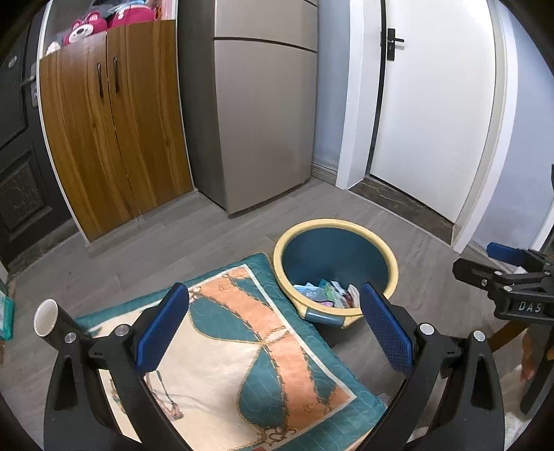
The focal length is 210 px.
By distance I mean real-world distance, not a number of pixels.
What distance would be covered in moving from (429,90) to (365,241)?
1060 mm

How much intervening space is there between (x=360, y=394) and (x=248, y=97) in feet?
2.947

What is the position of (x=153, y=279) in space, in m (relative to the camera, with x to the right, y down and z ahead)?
(-0.439, 0.192, 0.674)

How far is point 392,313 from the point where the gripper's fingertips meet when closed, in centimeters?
7.4

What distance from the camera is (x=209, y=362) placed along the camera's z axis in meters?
0.276

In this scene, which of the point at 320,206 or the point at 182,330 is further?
the point at 320,206

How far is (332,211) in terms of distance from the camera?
1003 mm

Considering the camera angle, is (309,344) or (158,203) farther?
(158,203)

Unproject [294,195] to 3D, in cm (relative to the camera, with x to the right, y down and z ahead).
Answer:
(10.9, -16.9, 111.3)

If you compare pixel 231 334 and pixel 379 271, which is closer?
pixel 231 334

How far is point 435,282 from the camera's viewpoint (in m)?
0.642

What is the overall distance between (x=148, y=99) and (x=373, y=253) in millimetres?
934

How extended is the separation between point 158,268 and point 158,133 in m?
0.548

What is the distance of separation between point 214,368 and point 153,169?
2.703ft

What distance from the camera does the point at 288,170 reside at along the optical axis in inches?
41.27

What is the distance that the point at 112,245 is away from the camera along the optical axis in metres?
0.775

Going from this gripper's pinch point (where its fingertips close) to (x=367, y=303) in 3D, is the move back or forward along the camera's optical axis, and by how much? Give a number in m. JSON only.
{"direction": "back", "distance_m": 0.031}

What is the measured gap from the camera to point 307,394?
0.233 metres

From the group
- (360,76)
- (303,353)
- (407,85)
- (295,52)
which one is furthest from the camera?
(407,85)

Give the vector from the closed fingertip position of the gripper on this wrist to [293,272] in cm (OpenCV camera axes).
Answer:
(5.1, 8.3, 41.8)

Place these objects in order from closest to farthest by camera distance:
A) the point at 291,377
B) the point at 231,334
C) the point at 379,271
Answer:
the point at 291,377 < the point at 231,334 < the point at 379,271

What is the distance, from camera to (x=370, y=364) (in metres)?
0.449

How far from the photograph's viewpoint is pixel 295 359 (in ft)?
0.924

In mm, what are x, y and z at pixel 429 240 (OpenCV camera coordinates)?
(757, 67, 834)

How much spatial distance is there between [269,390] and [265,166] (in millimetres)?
854

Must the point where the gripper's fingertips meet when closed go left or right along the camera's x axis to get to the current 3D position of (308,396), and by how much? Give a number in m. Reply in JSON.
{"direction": "right", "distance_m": 0.049}

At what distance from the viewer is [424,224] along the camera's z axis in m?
0.934
